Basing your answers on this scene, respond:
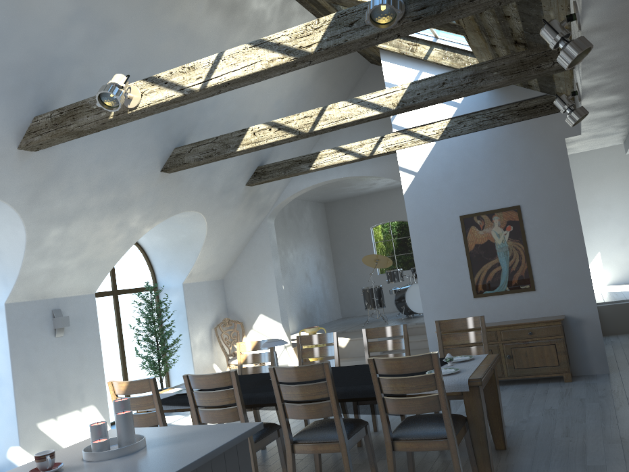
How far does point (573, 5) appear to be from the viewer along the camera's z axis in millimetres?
3572

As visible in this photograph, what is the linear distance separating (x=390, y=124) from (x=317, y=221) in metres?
5.76

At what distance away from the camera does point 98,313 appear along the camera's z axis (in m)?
8.44

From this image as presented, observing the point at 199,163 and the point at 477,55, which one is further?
the point at 199,163

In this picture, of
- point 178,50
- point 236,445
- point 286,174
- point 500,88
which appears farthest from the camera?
point 286,174

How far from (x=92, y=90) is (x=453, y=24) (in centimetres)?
343

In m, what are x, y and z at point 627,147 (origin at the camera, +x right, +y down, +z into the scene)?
(4.04, -1.15, 7.74)

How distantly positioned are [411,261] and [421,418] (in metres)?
10.5

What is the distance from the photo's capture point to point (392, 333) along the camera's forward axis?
594 centimetres

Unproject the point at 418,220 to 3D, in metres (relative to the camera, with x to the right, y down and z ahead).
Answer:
(1.36, -0.21, 7.82)

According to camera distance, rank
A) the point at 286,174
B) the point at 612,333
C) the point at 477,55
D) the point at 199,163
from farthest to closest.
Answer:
the point at 612,333
the point at 286,174
the point at 199,163
the point at 477,55

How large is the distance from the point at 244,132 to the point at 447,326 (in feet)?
9.86

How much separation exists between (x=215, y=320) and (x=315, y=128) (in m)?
4.89

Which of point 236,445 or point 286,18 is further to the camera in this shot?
point 286,18

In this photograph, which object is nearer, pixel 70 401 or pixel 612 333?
pixel 70 401

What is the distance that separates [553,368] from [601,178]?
7.34m

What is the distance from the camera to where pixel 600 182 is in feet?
41.9

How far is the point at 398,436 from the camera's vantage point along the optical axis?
157 inches

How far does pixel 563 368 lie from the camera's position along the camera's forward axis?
680cm

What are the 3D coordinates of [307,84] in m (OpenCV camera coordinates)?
(-0.10, -2.11, 8.35)

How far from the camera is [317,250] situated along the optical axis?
14449mm

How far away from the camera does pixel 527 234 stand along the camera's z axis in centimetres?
728

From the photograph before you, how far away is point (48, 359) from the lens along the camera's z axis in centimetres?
692
